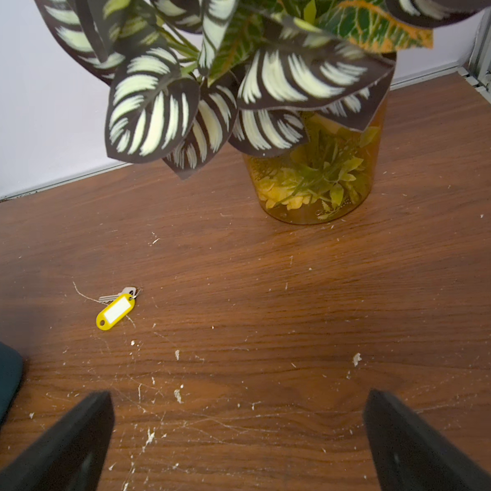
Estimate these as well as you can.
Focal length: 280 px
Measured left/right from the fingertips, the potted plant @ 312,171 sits 7 centimetres to the right.
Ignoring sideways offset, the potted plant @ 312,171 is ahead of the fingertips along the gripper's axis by 21 centimetres.
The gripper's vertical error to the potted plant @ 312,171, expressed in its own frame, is 3 centimetres up.
